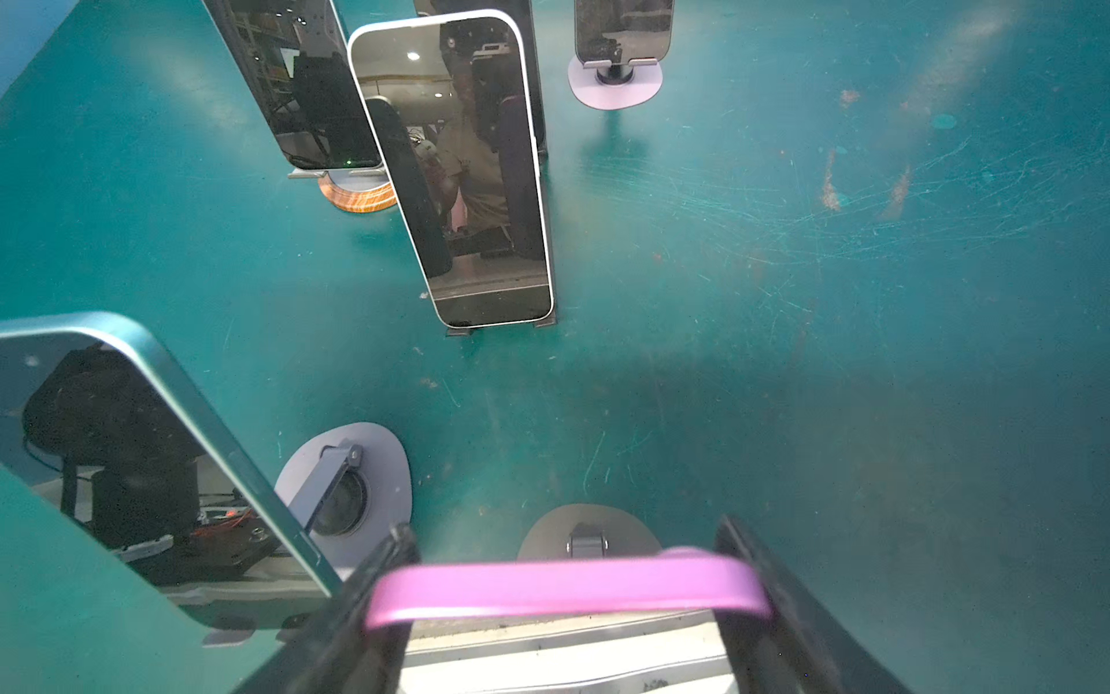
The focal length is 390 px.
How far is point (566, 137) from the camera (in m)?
0.323
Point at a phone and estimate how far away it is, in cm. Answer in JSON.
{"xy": [437, 70], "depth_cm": 16.1}
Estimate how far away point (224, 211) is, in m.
0.322
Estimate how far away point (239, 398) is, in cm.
25.8
